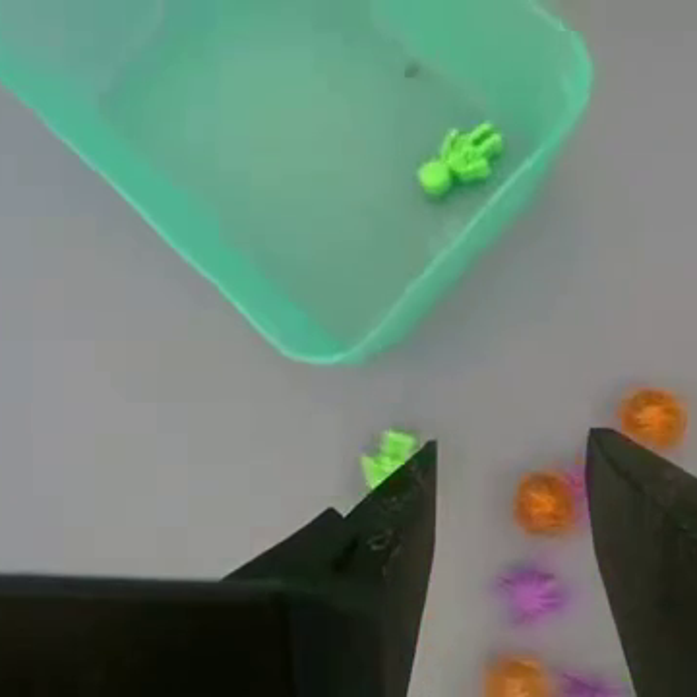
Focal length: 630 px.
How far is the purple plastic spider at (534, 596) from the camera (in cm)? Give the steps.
Physical size: about 1.9 cm
Edge pixels: (521, 566), (543, 615)
Apparent size = sqrt((543 - 521)^2 + (615 - 566)^2) = 54 px
Distance from the camera = focal length * physical size / apparent size = 630 * 1.9 / 54 = 22.2 cm
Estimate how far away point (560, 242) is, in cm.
24.1
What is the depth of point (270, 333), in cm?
18.2
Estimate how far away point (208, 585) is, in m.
0.04
